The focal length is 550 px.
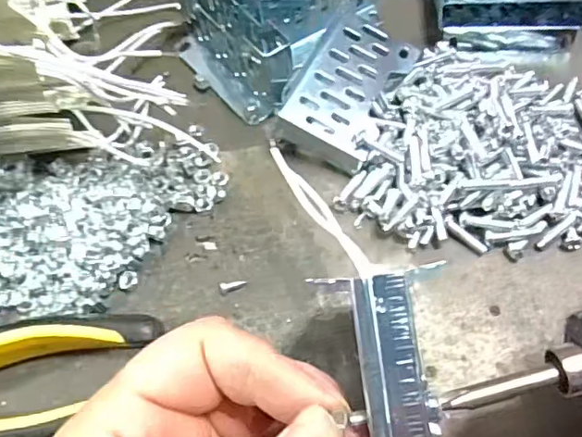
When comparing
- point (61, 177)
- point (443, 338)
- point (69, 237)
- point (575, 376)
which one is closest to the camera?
point (575, 376)

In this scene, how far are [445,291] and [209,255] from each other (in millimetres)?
102

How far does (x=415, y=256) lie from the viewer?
0.237 meters

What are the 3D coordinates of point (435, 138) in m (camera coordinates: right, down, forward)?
(0.067, -0.037, 0.249)

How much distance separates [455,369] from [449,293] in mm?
32

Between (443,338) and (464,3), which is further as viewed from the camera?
(464,3)

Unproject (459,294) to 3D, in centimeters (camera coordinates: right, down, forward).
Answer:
(7.2, 3.3, 22.8)

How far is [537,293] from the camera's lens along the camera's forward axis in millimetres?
227

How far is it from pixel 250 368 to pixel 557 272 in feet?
0.503

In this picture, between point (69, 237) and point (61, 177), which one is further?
point (61, 177)

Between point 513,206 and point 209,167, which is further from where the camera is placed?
point 209,167

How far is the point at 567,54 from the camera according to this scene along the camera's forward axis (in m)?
0.286

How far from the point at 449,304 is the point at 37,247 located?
0.583ft

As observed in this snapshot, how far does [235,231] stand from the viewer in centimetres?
24.4

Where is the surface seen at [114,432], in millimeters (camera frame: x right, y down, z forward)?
(-44, 54, 143)

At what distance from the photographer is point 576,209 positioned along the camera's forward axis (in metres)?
0.231

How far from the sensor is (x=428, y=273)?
0.234 m

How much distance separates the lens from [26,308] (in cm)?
24.1

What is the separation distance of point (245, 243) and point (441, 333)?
3.59 inches

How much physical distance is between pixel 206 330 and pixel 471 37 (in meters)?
0.234

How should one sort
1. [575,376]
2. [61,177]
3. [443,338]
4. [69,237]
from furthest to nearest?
1. [61,177]
2. [69,237]
3. [443,338]
4. [575,376]

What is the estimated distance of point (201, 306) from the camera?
231 millimetres

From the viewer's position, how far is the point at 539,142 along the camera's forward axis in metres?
0.243
